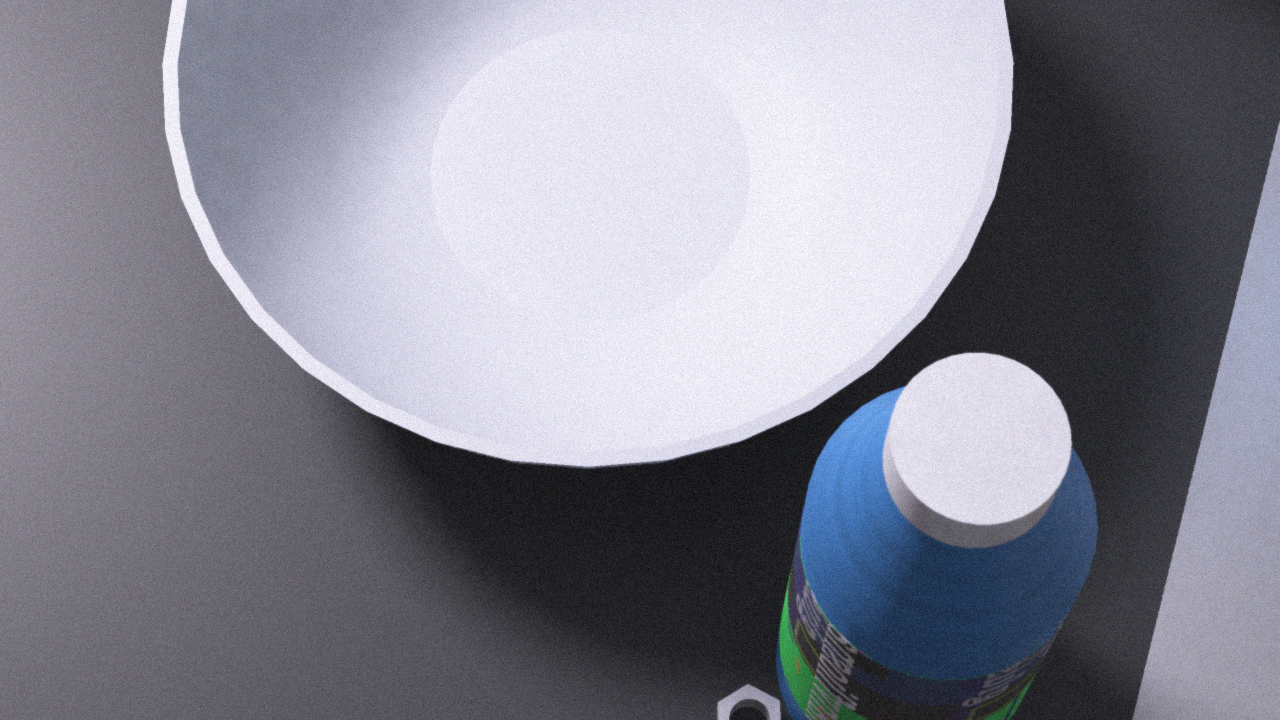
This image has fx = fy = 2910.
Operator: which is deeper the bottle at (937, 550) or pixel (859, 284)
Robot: pixel (859, 284)
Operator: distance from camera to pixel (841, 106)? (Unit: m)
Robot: 0.644
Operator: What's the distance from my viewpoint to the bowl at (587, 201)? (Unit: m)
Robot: 0.645
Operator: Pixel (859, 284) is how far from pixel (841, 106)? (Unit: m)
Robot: 0.048
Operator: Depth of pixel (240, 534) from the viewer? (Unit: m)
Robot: 0.621
